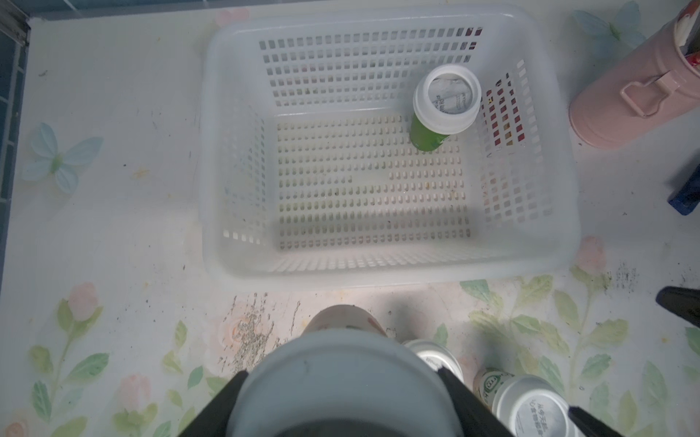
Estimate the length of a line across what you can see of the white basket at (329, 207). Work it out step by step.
Real span ≈ 35.4 cm
Edge pixels: (201, 157), (568, 136)
Span in the image = √((568 − 201)² + (157 − 136)²) = 368 px
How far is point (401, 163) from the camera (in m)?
0.34
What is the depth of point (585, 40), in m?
0.37
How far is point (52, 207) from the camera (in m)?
0.33
